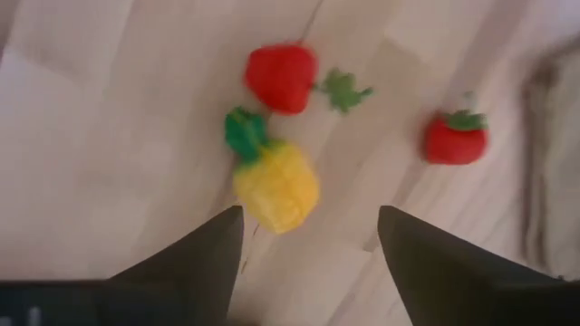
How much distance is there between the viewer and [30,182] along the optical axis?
7.03 inches

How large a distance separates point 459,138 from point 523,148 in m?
0.11

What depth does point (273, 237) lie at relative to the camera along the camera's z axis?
0.23m

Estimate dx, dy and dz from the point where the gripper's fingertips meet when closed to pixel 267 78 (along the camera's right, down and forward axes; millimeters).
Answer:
(-21, -66, 52)

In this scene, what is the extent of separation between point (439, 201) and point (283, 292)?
16.2 cm

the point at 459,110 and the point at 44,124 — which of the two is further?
the point at 459,110

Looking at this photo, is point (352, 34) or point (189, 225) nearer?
point (352, 34)

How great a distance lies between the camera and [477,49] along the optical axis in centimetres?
21.3

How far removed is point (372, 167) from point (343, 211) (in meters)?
0.04

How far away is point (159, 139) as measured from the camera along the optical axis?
0.19 m

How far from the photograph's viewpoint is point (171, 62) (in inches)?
6.77

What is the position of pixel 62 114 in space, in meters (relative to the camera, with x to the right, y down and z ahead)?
(-0.130, -0.029, 0.169)

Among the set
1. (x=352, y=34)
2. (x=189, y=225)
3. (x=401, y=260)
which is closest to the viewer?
(x=401, y=260)

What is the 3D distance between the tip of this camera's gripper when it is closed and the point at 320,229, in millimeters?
138

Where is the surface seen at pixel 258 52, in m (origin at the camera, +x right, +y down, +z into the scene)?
(-0.017, -0.065, 0.170)

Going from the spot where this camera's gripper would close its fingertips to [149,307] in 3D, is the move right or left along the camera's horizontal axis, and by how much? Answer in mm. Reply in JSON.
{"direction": "left", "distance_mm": 32}

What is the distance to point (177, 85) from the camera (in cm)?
17.7

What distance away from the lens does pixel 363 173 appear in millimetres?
229

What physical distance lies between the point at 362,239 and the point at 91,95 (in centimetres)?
22.7

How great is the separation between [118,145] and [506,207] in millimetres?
346

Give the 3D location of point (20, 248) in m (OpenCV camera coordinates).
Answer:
(-0.176, 0.055, 0.192)

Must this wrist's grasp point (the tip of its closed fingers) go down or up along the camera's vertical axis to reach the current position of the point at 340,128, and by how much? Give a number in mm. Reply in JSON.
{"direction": "up", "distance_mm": 45}

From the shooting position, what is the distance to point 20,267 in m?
0.20

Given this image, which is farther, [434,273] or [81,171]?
[81,171]

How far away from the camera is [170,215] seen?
0.21m

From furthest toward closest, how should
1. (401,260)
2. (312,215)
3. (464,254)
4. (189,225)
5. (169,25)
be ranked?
(312,215) > (189,225) > (169,25) > (401,260) > (464,254)

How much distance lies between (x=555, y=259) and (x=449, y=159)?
0.749 feet
